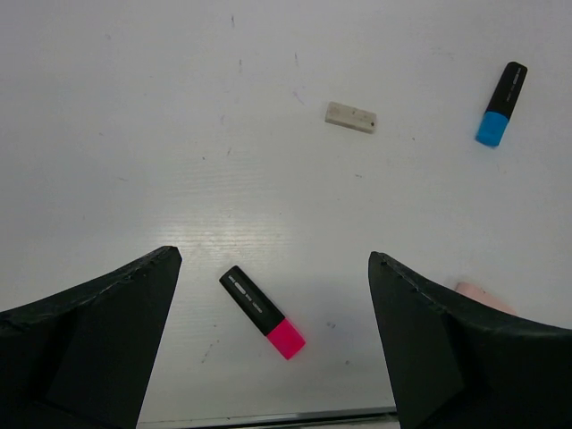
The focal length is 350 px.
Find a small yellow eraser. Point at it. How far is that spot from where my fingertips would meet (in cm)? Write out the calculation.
Where the fingertips would meet: at (271, 257), depth ≈ 14.9 cm
Small yellow eraser: at (340, 115), depth ≈ 38.2 cm
Forward = object depth - fingertip depth = 38.2 - 14.9 = 23.3 cm
Right of the fingertips ≈ 6.6 cm
Down from the fingertips ≈ -12.8 cm
Straight-line distance = √(forward² + right² + down²) = √(23.3² + 6.6² + (-12.8)²) = 27.4 cm
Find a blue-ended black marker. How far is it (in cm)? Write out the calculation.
Position in the image: (503, 102)
Edge pixels: (491, 99), (513, 108)
Apparent span = √((513 - 491)² + (108 - 99)²) = 24 px
Actual span ≈ 2.6 cm
Depth = focal length × actual span / apparent span = 350 × 2.6 / 24 = 37.9 cm
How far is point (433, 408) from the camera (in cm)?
8.4
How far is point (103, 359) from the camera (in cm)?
9.1
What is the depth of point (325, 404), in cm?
34.7
